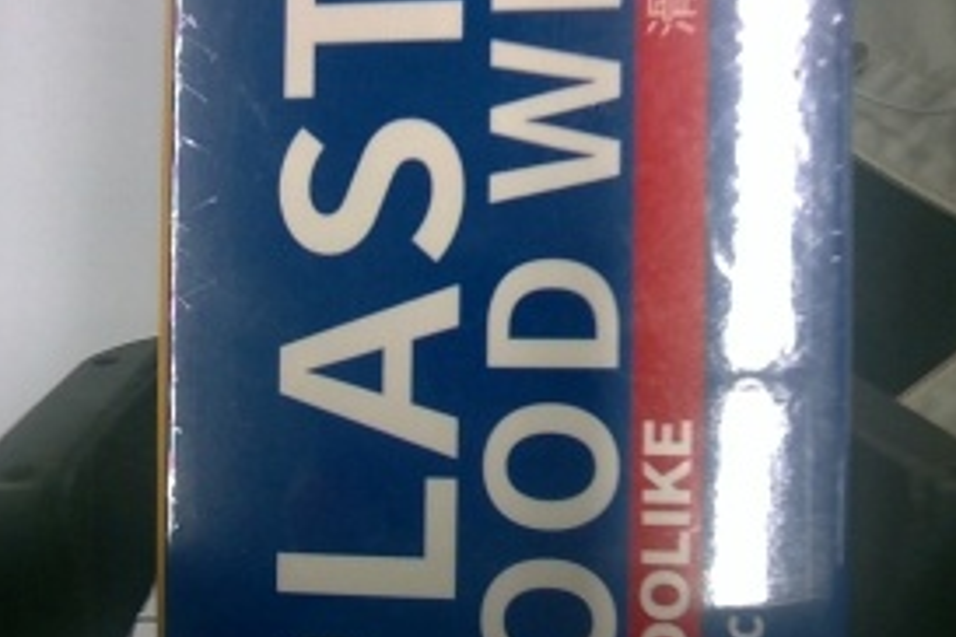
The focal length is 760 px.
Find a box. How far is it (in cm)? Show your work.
Position in the image: (513, 204)
Endpoints: (169, 406), (845, 406)
Size in pixels = 845 - 169 = 676 px
Physical size ≈ 6.4 cm
Depth = focal length × physical size / size in pixels = 760 × 6.4 / 676 = 7.2 cm
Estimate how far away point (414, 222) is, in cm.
7.3
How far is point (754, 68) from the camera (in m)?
0.069
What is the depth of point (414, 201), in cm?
7.3
